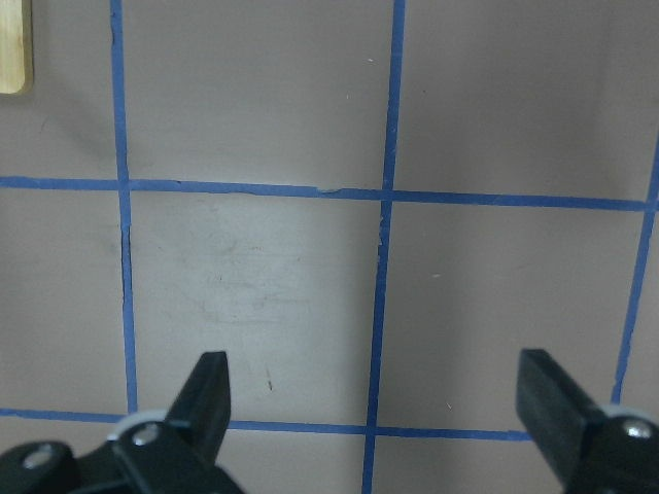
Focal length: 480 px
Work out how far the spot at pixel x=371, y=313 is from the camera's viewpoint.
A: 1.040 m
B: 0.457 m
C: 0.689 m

B

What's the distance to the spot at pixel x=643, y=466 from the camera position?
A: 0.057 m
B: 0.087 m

B

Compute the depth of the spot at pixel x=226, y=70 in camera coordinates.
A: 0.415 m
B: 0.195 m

A

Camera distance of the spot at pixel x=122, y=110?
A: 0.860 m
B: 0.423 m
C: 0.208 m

B

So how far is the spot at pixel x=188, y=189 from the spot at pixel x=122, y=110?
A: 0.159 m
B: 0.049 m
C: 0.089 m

C

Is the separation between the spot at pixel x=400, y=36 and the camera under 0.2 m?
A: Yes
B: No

B

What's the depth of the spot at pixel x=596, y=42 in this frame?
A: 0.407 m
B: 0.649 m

A

